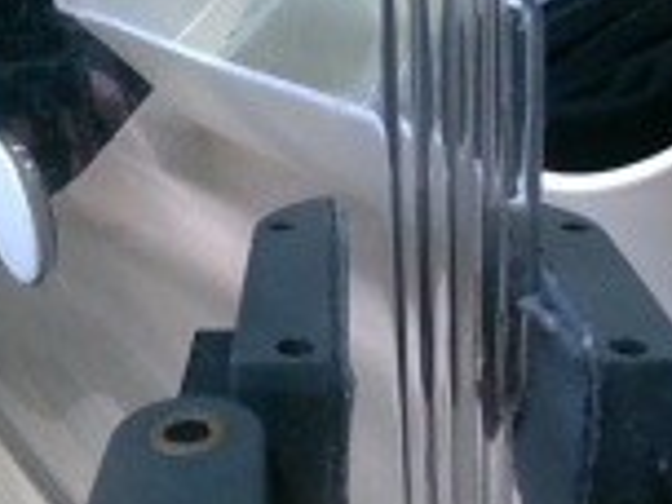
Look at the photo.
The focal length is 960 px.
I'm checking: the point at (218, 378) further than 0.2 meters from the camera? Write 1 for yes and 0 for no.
0
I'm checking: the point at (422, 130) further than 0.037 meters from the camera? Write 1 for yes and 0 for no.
1
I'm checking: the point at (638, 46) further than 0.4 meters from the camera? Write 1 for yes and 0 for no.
0
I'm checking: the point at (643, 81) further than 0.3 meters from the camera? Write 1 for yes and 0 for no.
0
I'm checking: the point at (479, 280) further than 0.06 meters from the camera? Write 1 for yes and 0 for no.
1
